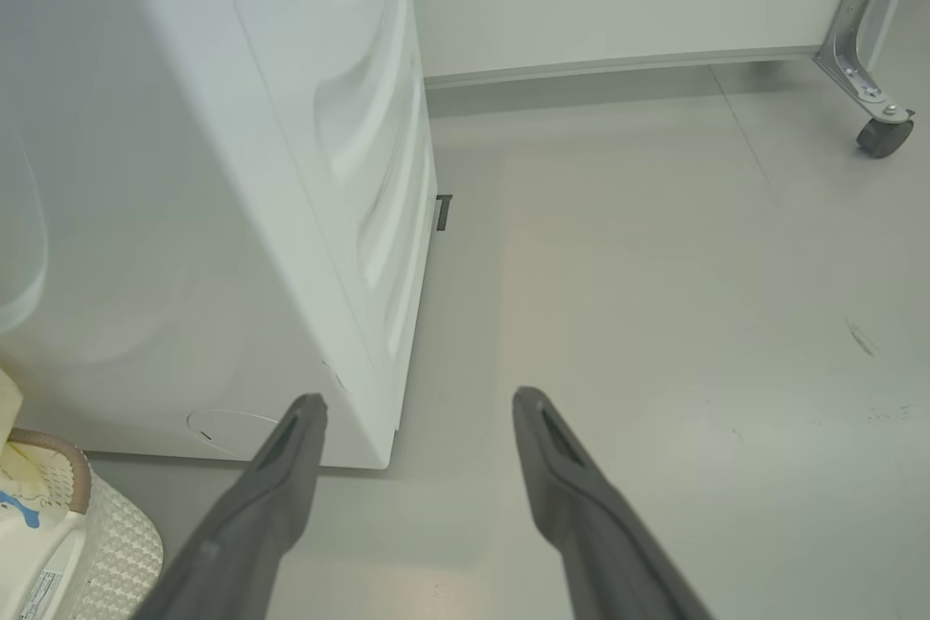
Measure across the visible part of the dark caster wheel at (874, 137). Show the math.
Physical size ~ 5.9 cm
Endpoints: (857, 137), (906, 139)
Size in the image = sqrt((906 - 857)**2 + (139 - 137)**2) = 49 px
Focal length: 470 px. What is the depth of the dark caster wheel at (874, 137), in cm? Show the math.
Distance = focal length * physical size / size in the image = 470 * 5.9 / 49 = 56.6 cm
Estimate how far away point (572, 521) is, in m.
0.07
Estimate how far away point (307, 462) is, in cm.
8.7
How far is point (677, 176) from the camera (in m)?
0.64
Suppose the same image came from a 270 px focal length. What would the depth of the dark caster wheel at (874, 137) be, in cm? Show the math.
Distance = focal length * physical size / size in the image = 270 * 5.9 / 49 = 32.5 cm
